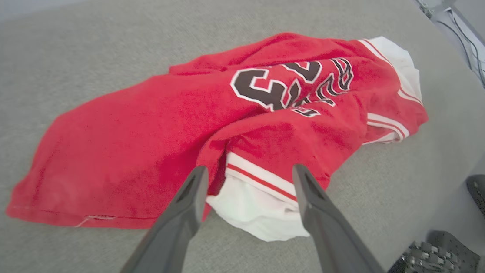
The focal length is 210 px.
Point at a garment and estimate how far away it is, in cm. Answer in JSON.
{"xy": [274, 104], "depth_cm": 20.2}
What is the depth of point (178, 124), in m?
0.188
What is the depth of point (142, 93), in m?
0.195
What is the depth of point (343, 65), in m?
0.260
